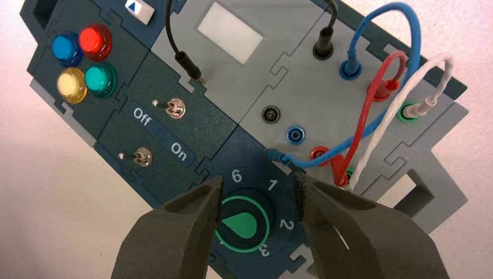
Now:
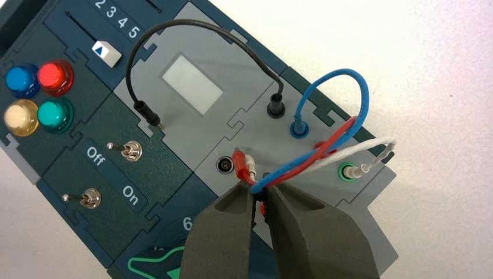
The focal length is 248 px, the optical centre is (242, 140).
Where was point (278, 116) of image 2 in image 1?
[326, 57]
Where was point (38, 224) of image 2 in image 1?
[100, 185]
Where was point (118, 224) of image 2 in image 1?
[170, 179]
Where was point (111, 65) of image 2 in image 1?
[145, 23]
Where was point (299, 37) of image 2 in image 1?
out of view
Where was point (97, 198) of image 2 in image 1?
[148, 156]
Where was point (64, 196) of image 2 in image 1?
[120, 155]
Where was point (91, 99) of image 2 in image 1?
[131, 60]
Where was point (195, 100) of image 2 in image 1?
[233, 50]
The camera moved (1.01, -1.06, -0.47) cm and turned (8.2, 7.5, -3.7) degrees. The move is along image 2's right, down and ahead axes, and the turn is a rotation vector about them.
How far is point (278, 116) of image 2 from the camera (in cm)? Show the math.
Same point in image 1: (326, 57)
Lens distortion: small
Without the rotation = (326, 57) rotated by (-8.2, -7.5, 3.7) degrees = (293, 101)
Parallax in x = 293 − 278 = 15 px
Pixels from centre = 293 − 242 = 51 px
Depth = (focal length × move right − pixels from centre × move ahead) ÷ parallax = (248 × 1.01 − 51 × (-0.47)) ÷ 15 = (250.48 − (-23.97)) ÷ 15 = 274.45 ÷ 15 = 18.3 cm
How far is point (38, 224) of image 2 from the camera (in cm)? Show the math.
Same point in image 1: (100, 185)
Lens distortion: small
Without the rotation = (100, 185) rotated by (-8.2, -7.5, 3.7) degrees = (42, 217)
Parallax in y = 217 − 224 = -7 px, too small to triangulate
Depth ≈ 30.8 cm
